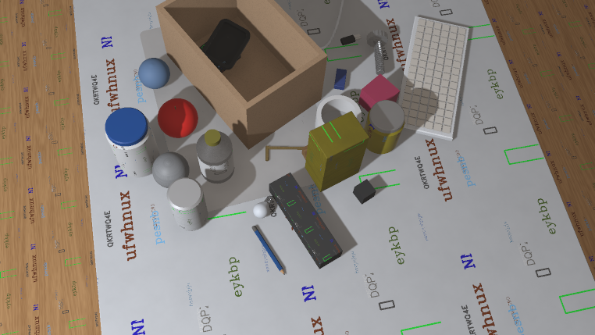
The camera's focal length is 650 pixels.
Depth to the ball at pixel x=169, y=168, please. 4ft.
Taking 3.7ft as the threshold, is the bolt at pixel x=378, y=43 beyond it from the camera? Yes.
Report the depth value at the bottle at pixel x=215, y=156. 4ft.
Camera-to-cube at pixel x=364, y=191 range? 4ft.
